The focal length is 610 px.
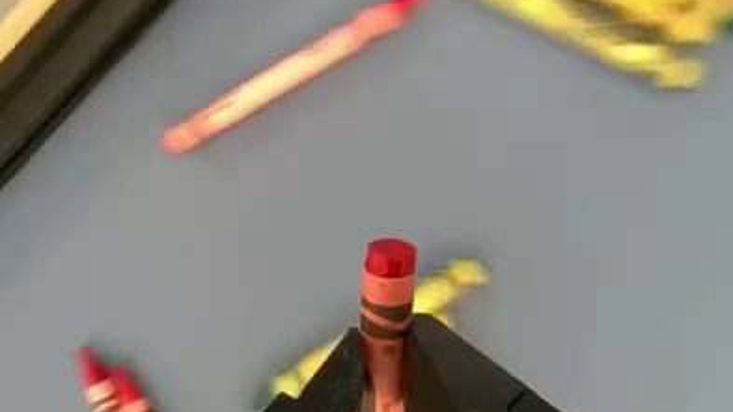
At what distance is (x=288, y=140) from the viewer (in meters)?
0.197

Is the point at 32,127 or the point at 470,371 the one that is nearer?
the point at 470,371

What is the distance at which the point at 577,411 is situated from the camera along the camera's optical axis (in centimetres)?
20.7

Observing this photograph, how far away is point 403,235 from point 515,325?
4.8 centimetres

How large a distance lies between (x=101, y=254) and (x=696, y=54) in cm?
20.1

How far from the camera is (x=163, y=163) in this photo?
0.196 m

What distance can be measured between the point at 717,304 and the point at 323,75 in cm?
14.7

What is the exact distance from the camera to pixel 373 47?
19.5 cm

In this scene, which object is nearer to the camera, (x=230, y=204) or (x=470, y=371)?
(x=470, y=371)

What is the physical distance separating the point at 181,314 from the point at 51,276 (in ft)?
0.157

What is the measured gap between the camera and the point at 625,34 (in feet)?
0.625

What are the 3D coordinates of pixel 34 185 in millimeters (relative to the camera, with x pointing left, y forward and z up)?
(113, 196, 7)

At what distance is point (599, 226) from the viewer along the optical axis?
202mm

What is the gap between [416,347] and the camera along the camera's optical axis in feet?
0.290

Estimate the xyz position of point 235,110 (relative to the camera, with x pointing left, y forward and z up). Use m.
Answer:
(0.041, 0.189, 0.030)

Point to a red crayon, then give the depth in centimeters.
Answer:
(383, 319), 9.7 centimeters

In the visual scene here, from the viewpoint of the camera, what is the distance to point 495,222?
0.201 m
